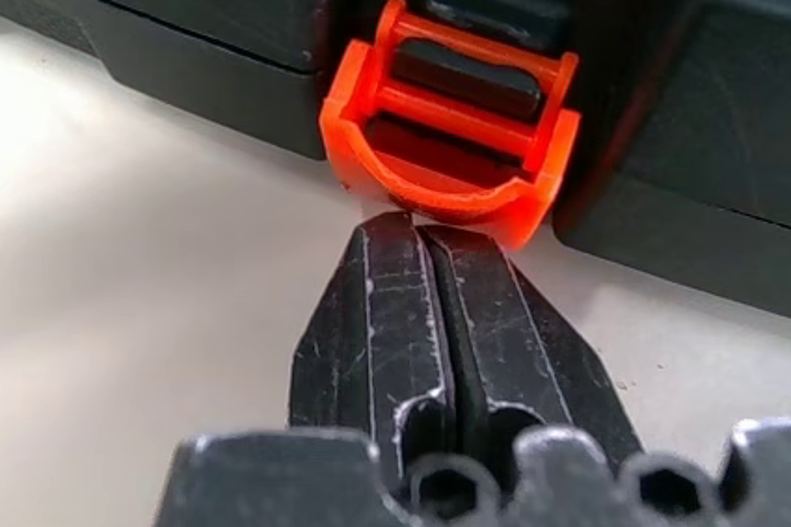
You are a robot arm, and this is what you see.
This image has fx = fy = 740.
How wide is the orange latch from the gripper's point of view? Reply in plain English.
Probably around 2.9 centimetres.

